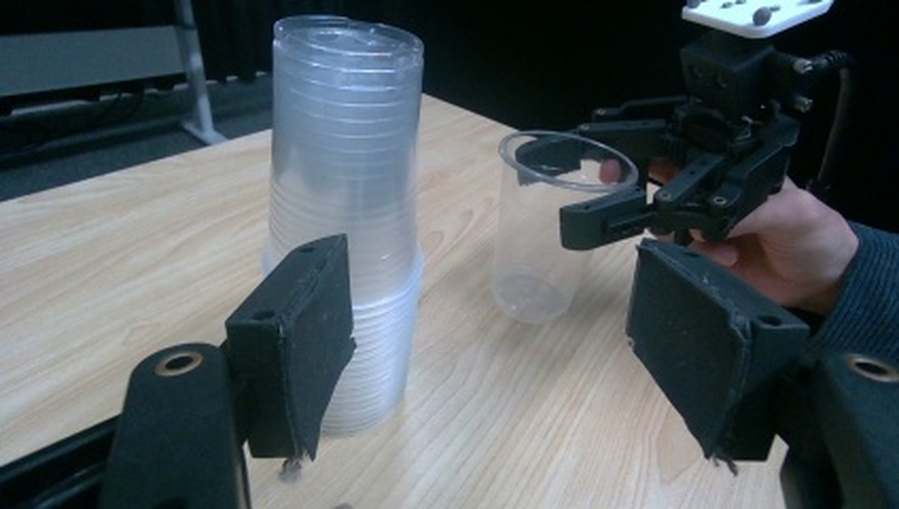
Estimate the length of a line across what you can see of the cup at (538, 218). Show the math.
Actual span ~ 10.6 cm
Edges: (495, 299), (581, 139)
Apparent span = sqrt((581 - 495)**2 + (299 - 139)**2) = 182 px
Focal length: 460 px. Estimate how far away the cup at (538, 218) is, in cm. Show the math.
Depth = focal length * actual span / apparent span = 460 * 10.6 / 182 = 26.8 cm
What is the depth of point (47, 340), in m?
0.254
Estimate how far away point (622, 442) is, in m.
0.257
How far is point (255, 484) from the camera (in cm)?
21.0
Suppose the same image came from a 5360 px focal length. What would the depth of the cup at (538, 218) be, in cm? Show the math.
Depth = focal length * actual span / apparent span = 5360 * 10.6 / 182 = 312.2 cm
